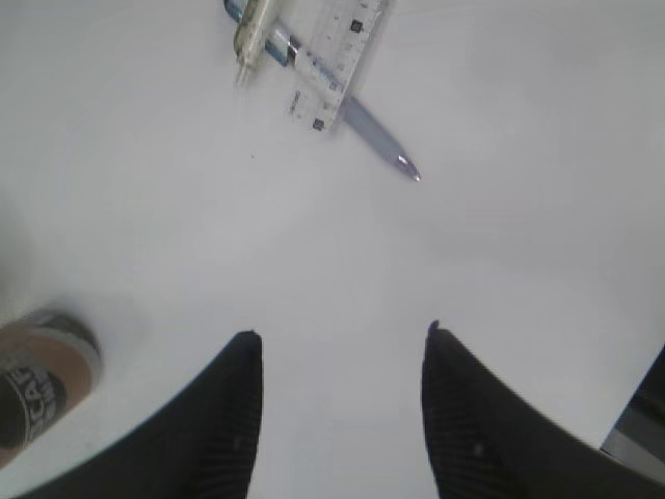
How far to the left or right of where the gripper is pointing is the grey pen? (in inches) No need to be exact. Spell it out.
one inch left

I need the approach-axis distance from the fingertips to the grey pen. (in inches) No need to be exact. Spell it out.
seven inches

Tell me the up/down offset of the grey pen relative to the end effector's line of sight in the wrist image. (in inches) No need to be exact. Spell it out.
three inches up

